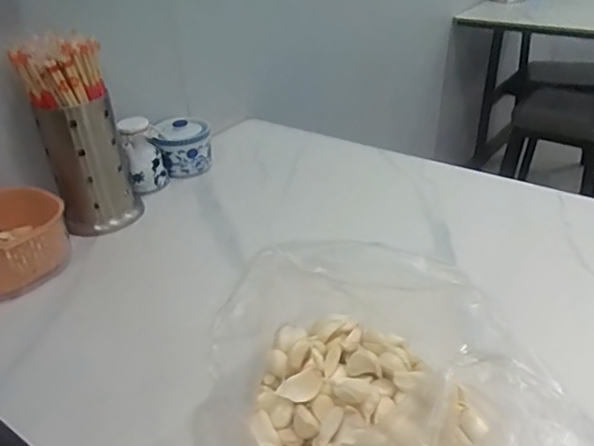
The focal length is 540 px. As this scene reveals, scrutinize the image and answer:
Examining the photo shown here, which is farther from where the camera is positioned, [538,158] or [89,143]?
[538,158]

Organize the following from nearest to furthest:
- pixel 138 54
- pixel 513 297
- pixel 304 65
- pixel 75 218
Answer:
pixel 513 297 → pixel 75 218 → pixel 138 54 → pixel 304 65

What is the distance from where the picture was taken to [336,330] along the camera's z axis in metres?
0.496

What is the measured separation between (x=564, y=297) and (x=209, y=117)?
677mm

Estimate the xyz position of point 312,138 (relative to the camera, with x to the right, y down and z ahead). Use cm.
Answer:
(2.7, -15.3, 99.1)

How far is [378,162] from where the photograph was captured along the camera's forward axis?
2.896 ft

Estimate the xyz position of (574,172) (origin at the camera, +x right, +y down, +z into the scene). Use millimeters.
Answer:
(1138, -205, 2235)

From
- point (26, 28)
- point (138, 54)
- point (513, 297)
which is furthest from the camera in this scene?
point (138, 54)

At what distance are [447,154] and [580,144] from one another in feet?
1.537

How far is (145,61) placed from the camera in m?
0.870

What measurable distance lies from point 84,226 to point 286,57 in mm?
610

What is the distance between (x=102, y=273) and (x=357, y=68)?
0.937 m

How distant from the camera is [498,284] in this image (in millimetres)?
608

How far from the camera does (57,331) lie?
1.963ft

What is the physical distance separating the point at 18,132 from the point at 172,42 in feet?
0.979

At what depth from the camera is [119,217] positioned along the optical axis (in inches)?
30.59

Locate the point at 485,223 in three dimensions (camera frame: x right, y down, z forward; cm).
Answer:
(25.5, 0.0, 73.4)

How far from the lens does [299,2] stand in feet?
3.803

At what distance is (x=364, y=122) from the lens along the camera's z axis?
1516mm

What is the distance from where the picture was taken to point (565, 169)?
7.310 feet

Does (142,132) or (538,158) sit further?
(538,158)

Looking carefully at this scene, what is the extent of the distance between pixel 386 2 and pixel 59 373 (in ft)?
3.959

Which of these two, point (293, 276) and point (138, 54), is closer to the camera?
point (293, 276)
